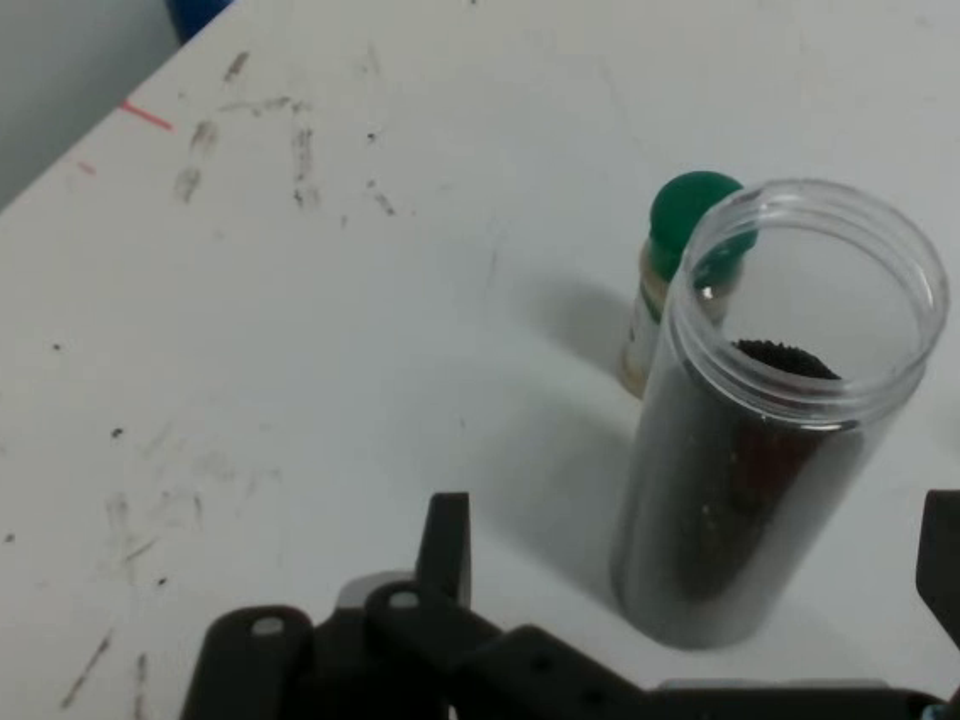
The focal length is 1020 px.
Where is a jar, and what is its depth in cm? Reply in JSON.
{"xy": [772, 397], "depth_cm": 23.4}
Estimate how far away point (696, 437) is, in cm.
26.1
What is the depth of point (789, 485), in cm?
26.8
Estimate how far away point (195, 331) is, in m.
0.44
